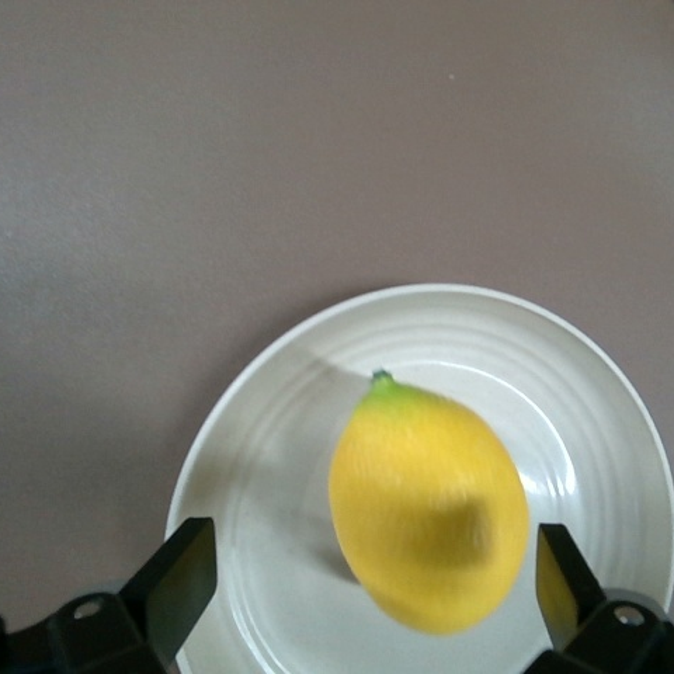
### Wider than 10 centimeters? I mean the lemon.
no

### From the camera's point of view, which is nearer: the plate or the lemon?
the lemon

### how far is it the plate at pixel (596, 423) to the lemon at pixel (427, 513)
around 10.0 centimeters

